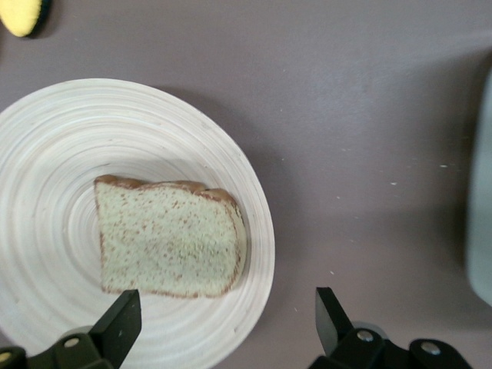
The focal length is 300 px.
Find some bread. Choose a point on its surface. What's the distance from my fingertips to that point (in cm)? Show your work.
Where the fingertips would meet: pixel (228, 294), depth: about 16.4 cm
Bread: pixel (165, 239), depth: about 28.0 cm
Ahead = object depth - fingertip depth = 28.0 - 16.4 = 11.6 cm
Right of the fingertips: about -6.7 cm
Down from the fingertips: about -0.9 cm
Distance = sqrt(ahead^2 + right^2 + down^2) = sqrt(11.6^2 + (-6.7)^2 + (-0.9)^2) = 13.4 cm
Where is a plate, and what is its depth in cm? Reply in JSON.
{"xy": [46, 154], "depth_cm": 28.6}
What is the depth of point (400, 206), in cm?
28.9
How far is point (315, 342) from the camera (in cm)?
32.2
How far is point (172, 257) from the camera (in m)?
0.282
